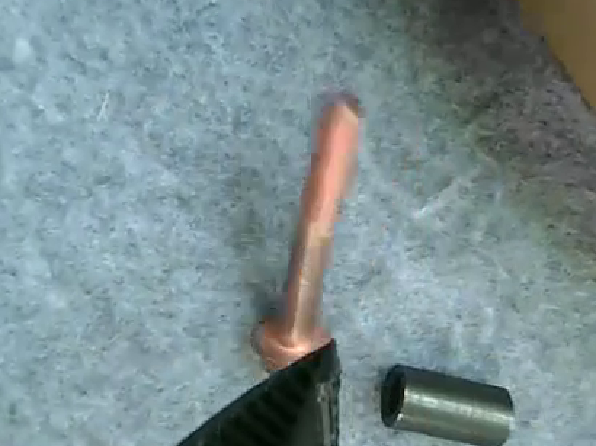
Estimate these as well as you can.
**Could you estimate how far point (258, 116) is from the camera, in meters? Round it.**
~0.17m

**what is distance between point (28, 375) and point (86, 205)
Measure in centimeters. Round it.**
~5cm

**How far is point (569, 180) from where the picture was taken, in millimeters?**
~178mm

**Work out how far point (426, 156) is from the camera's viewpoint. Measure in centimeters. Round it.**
~17cm

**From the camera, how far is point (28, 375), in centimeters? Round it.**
~17cm

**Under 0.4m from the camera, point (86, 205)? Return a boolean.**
True

